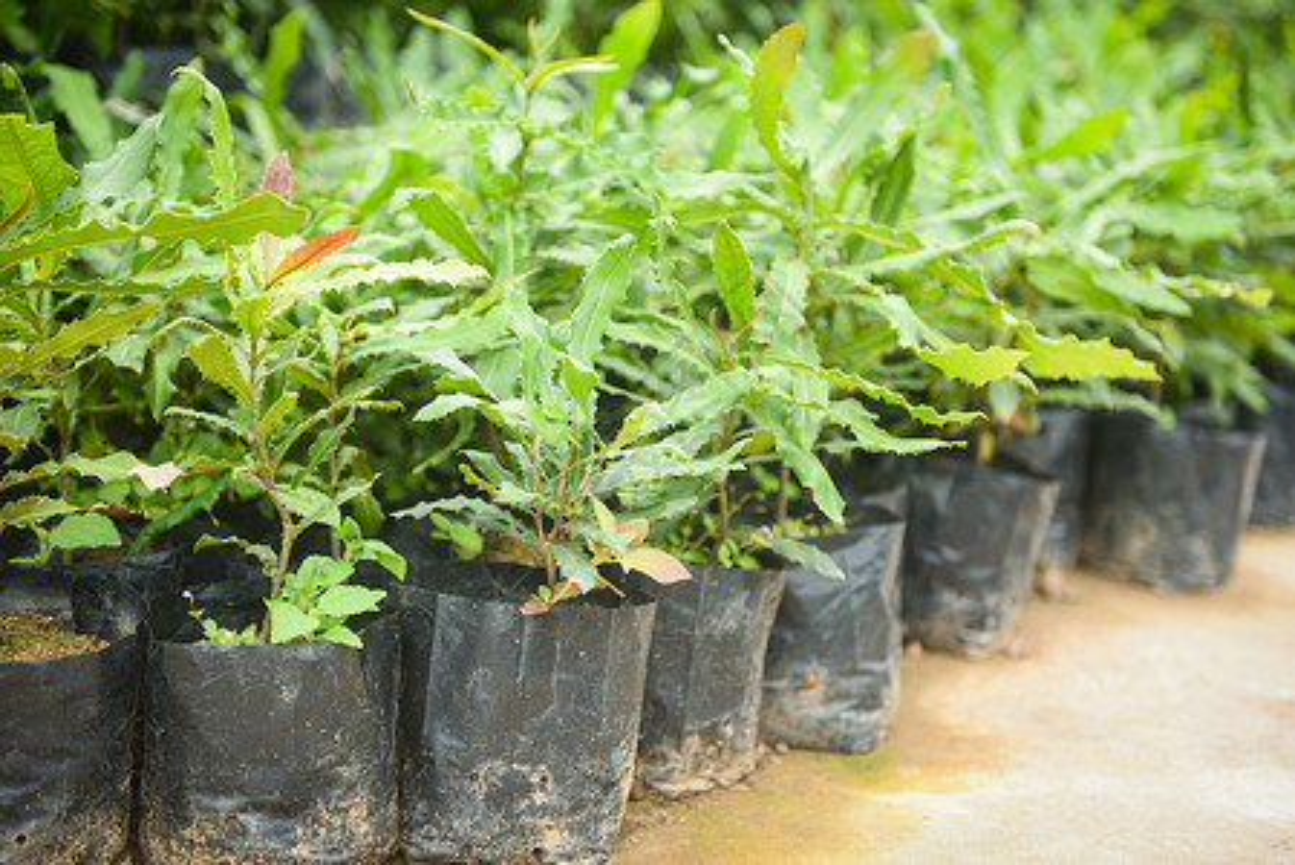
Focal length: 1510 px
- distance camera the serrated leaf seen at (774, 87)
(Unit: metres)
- ~0.886 m
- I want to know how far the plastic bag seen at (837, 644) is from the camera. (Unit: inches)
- ~39.4 in
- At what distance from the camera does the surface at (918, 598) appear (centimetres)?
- ~120.3 cm
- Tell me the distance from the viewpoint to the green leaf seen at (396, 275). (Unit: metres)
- ~0.775 m
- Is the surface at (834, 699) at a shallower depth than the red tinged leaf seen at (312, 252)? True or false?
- false
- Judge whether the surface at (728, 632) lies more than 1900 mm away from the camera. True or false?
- false
